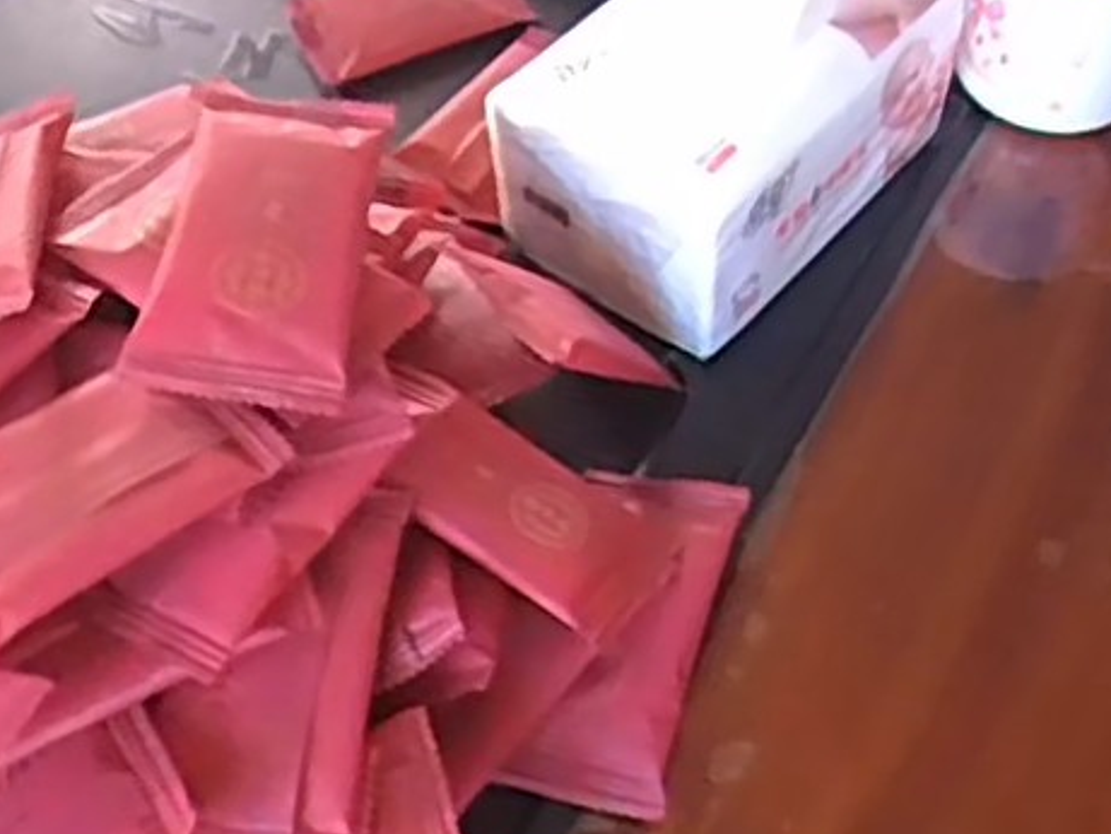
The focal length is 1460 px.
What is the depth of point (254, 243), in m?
0.352
